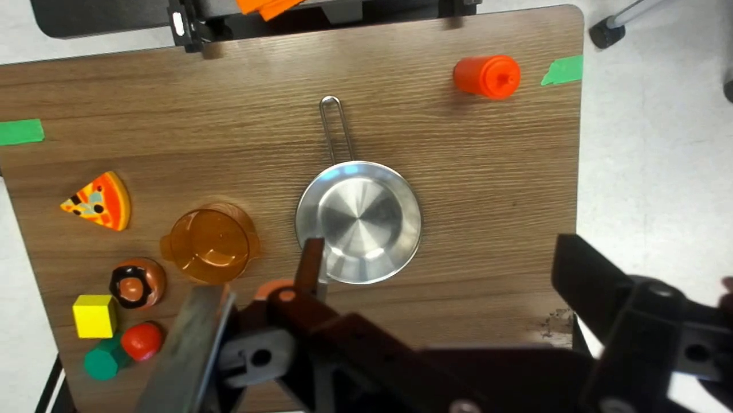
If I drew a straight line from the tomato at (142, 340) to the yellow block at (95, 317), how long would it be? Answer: About 60 millimetres apart.
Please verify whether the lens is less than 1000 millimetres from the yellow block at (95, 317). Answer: yes
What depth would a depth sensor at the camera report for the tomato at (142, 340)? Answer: Somewhere near 478 millimetres.
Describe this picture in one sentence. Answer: A wood-grain table seen from above holds a metal pan, an amber pot, a red bottle-like container, a toy pizza slice, a donut-like item, a red round item and yellow and green blocks, with dark gripper parts in the foreground.
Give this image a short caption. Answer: Gripper above toy food and cookware
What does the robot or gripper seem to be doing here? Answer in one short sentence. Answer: The gripper is positioned over a table of toy food and cookware, perhaps about to handle one of the items.
